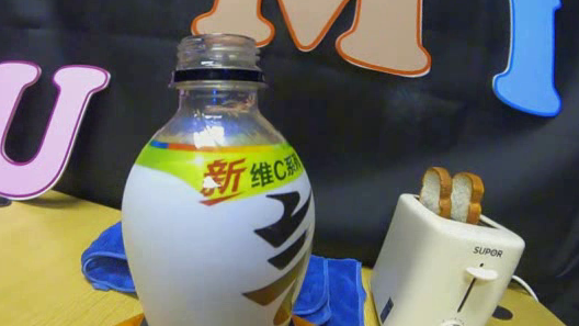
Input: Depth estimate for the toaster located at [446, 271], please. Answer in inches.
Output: 12.7 in
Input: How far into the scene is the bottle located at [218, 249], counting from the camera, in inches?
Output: 3.1 in
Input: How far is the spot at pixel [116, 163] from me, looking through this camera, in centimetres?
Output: 57.2 cm
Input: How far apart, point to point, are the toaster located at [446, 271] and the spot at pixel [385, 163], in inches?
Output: 10.4 in
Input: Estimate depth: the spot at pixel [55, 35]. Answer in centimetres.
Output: 51.1 cm
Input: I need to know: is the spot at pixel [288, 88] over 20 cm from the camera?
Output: yes
